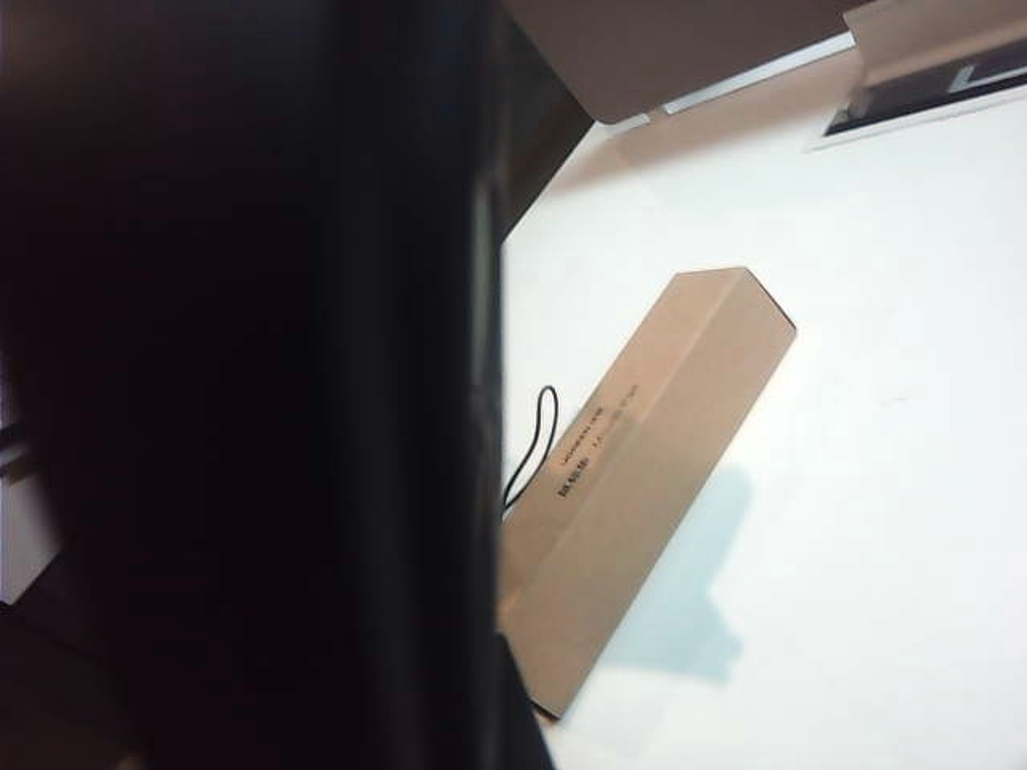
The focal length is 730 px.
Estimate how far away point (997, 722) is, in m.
0.275
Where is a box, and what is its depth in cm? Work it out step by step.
Location: (586, 533)
Edge pixels: (562, 439), (683, 513)
Apparent size = √((683 − 562)² + (513 − 439)²) = 142 px
True size ≈ 9.1 cm
Distance from the camera = focal length × true size / apparent size = 730 × 9.1 / 142 = 46.8 cm
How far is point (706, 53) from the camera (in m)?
0.784
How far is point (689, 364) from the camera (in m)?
0.457
